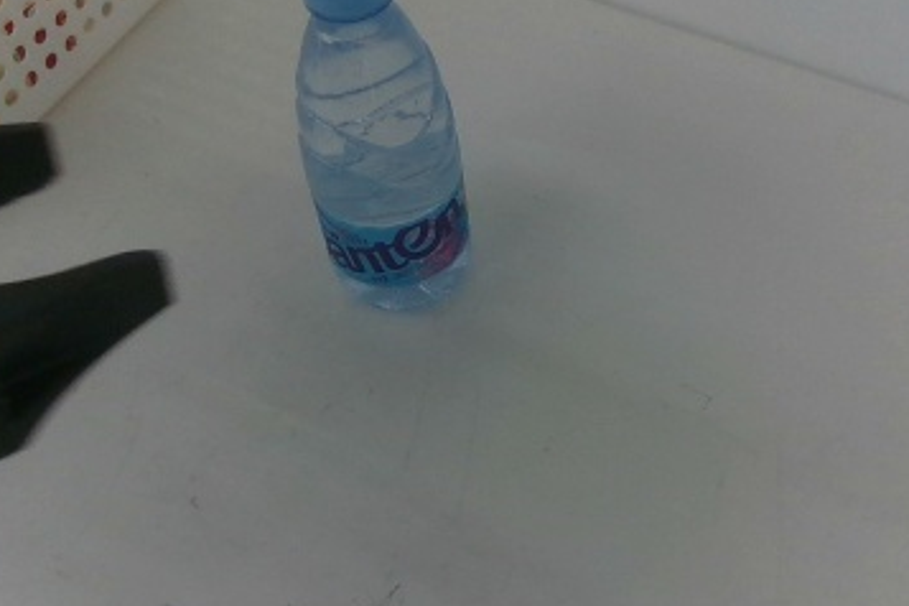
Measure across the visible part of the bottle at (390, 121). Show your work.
Actual size ≈ 6.3 cm
Edge pixels: (300, 133), (454, 114)
Size in pixels = √((454 - 300)² + (133 - 114)²) = 155 px
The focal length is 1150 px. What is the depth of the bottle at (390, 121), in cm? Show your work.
Distance from the camera = focal length × actual size / size in pixels = 1150 × 6.3 / 155 = 46.7 cm
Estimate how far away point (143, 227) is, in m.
0.567
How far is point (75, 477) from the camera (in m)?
0.482
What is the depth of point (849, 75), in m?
0.593
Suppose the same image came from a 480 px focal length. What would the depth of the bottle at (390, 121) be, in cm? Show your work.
Distance from the camera = focal length × actual size / size in pixels = 480 × 6.3 / 155 = 19.5 cm
